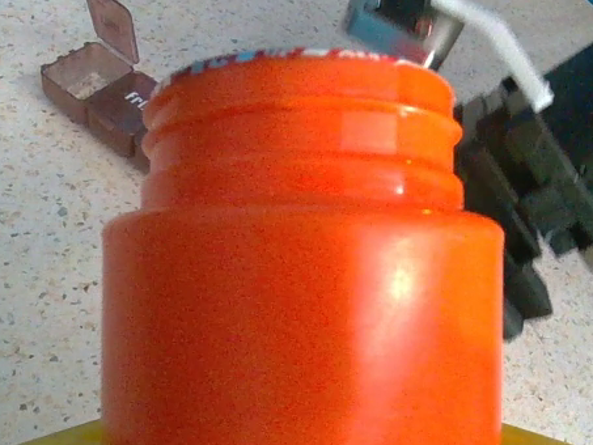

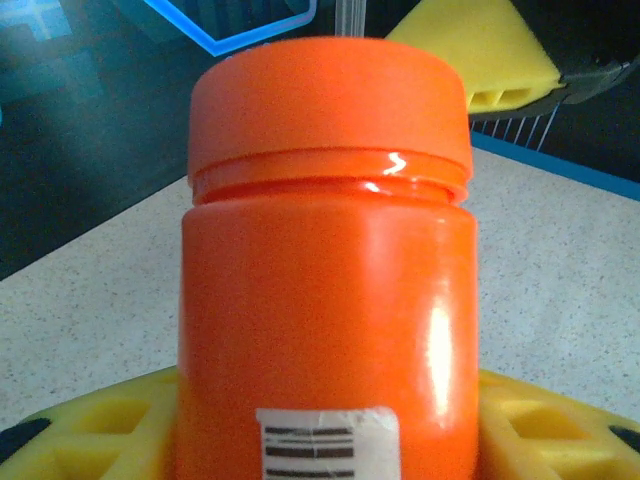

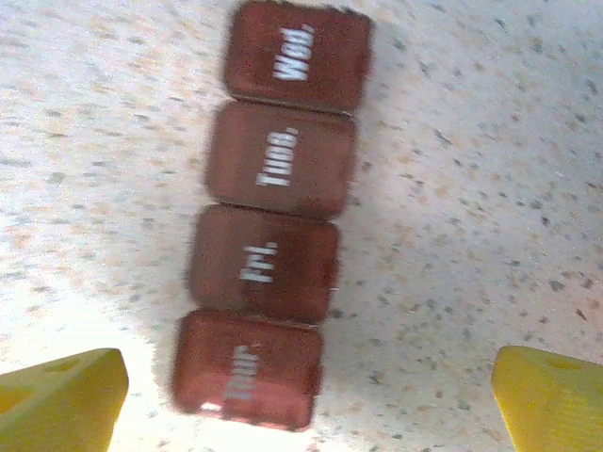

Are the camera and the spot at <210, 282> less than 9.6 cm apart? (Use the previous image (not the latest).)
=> Yes
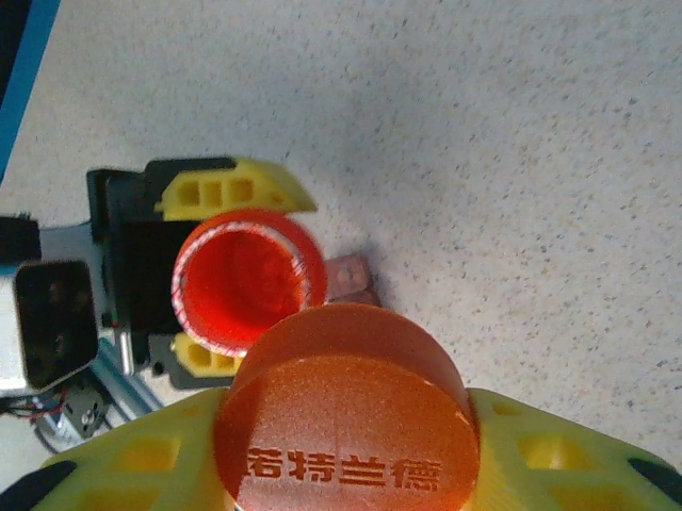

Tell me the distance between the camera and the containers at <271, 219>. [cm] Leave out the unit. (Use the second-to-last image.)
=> 9.9
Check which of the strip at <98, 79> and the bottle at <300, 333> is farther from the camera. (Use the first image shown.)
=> strip
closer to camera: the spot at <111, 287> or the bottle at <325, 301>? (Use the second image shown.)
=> bottle at <325, 301>
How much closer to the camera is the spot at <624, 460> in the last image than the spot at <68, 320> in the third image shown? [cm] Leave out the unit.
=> 6.0
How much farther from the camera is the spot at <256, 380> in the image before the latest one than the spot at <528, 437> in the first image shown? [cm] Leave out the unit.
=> 2.9
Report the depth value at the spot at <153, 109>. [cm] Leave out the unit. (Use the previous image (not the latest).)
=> 12.3
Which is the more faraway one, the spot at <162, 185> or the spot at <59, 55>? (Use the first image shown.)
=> spot at <59, 55>
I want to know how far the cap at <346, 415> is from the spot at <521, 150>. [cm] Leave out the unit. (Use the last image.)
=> 26.9
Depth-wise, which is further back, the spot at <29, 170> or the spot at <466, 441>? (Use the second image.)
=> spot at <29, 170>
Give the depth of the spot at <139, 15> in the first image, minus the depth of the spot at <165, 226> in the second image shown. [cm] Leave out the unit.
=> -15.9
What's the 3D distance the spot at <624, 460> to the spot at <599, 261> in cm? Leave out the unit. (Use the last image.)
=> 24.6
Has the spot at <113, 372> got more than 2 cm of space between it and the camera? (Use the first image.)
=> Yes
